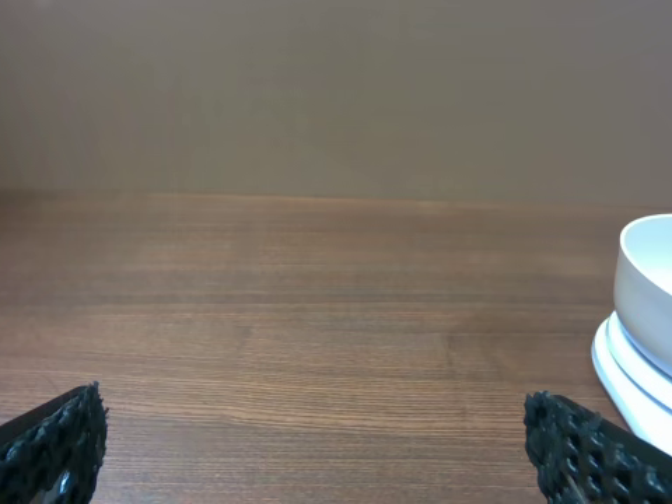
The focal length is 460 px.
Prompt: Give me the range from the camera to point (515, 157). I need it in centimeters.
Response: 58.9

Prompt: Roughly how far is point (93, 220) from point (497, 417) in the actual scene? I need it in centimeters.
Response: 49.2

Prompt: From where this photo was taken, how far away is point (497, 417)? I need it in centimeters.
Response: 30.5

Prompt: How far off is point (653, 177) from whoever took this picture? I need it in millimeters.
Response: 599

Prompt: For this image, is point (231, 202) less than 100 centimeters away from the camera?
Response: Yes.

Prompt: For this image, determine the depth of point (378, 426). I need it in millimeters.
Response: 296

